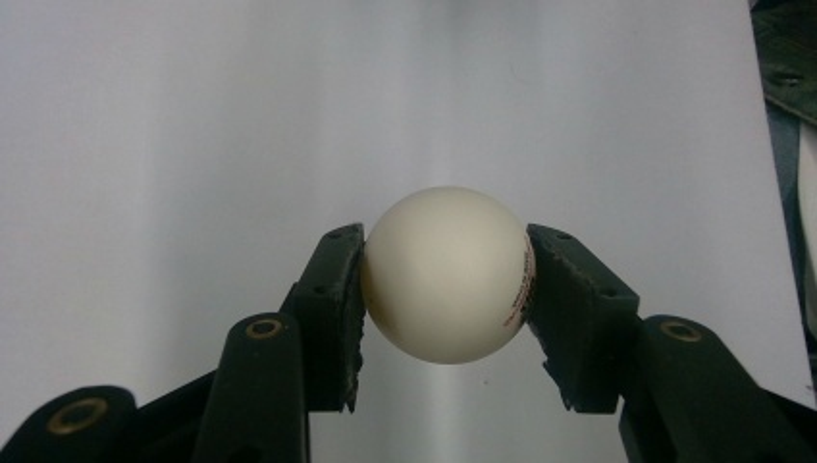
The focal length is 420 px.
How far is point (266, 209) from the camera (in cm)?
19.0
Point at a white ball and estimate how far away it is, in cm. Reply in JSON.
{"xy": [446, 269], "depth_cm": 7.1}
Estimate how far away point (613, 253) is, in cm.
18.1
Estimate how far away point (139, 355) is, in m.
0.183
